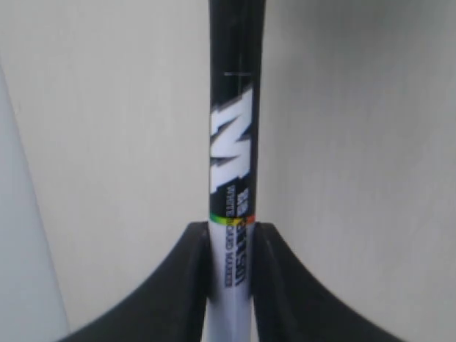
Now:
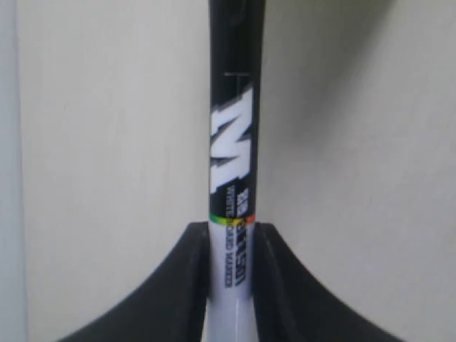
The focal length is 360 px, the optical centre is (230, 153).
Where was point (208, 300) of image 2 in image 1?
moved
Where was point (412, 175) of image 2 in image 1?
out of view
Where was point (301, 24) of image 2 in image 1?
out of view
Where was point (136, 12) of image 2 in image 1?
out of view
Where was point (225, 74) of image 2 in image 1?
moved
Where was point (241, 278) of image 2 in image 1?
moved
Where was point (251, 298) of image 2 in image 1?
moved
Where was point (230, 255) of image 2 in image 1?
moved
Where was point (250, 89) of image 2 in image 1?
moved
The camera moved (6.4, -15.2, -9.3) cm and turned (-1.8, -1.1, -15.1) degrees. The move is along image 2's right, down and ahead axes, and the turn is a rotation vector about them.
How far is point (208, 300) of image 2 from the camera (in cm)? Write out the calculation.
Match in image 1: it moved, so can't triangulate
Depth by eye: about 10.4 cm
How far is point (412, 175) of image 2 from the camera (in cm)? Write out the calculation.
Match in image 1: out of view, so can't triangulate
Depth by eye: about 11.6 cm
